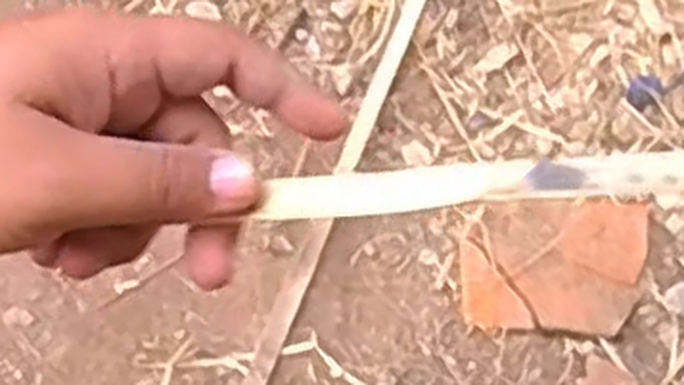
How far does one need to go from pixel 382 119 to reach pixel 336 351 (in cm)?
23.1

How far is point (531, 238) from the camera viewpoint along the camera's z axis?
36.68 inches

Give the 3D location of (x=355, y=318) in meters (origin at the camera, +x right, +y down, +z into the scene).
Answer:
(0.010, 0.099, 0.888)

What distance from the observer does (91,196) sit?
0.316 metres

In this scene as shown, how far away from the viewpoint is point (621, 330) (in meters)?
0.901

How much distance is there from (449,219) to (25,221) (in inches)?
25.68

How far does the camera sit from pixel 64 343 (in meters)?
0.848

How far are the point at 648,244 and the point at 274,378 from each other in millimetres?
331

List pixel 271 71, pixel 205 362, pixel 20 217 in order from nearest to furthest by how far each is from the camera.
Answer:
1. pixel 20 217
2. pixel 271 71
3. pixel 205 362

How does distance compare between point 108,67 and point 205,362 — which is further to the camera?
point 205,362

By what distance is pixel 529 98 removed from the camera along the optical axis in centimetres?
101.6

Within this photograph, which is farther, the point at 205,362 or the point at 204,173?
the point at 205,362

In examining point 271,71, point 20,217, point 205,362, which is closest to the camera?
point 20,217

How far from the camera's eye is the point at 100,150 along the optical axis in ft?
1.044

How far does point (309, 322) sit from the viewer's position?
34.38 inches

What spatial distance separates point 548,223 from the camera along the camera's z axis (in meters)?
0.937

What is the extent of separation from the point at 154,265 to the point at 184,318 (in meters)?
0.052

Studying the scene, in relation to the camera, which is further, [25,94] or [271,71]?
[271,71]

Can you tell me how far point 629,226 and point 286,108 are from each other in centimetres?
64.3

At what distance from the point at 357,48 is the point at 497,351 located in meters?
0.312

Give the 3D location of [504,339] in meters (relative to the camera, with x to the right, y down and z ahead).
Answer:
(0.126, 0.114, 0.884)

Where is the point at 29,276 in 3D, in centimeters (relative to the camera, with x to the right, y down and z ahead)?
(-24.1, 6.5, 88.1)

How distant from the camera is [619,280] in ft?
3.019
